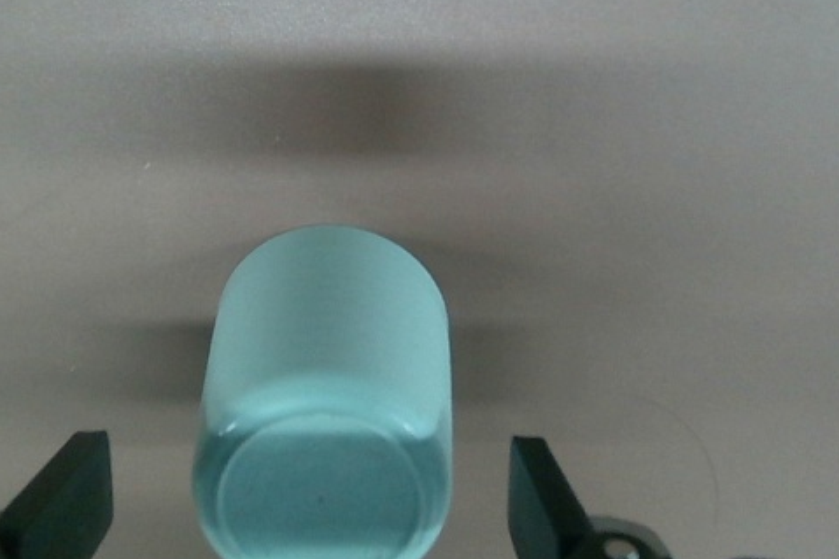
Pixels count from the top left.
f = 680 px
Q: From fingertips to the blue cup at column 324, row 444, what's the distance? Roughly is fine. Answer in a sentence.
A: The distance from the fingertips to the blue cup at column 324, row 444 is 3 cm.
